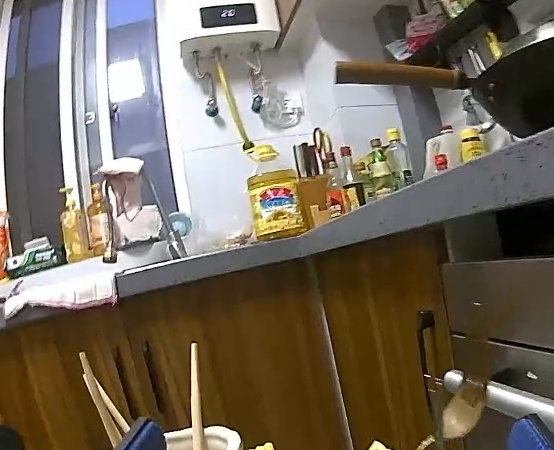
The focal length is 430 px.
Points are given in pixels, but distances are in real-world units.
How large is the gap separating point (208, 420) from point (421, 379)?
49.4 centimetres

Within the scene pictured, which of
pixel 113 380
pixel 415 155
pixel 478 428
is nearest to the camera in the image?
pixel 478 428

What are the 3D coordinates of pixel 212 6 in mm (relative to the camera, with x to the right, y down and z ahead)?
(-240, -769, 1343)

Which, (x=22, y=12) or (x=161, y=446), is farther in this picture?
(x=22, y=12)

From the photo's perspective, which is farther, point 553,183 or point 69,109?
point 69,109

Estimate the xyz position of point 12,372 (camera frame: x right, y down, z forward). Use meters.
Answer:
(-0.568, 0.274, 0.733)

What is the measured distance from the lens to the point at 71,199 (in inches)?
55.40

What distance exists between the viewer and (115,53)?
1600 millimetres

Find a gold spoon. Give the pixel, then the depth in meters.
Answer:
[460, 412], 0.146 meters

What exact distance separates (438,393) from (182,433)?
0.323 m

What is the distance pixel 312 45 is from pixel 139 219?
0.829 metres

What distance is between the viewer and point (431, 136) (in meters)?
1.233

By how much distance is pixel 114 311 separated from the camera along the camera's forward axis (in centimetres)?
79.7

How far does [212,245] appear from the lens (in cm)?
124.6

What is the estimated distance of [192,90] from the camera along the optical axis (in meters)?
1.459

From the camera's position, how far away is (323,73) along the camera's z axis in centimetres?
135.2

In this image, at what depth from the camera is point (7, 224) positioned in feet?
4.524

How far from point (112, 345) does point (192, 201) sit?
0.701 metres
